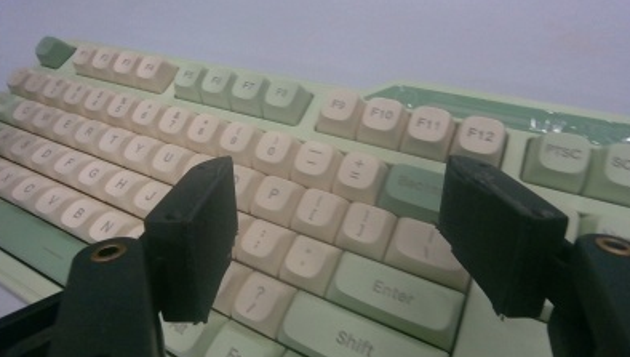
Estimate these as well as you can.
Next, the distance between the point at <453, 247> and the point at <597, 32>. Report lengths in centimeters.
Around 19.3 centimetres.
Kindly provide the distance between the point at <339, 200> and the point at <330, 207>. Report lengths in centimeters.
Around 0.4 centimetres.
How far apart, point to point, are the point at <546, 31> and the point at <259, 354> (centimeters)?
Around 23.5 centimetres.
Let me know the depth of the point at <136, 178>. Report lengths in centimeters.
Around 15.7 centimetres.
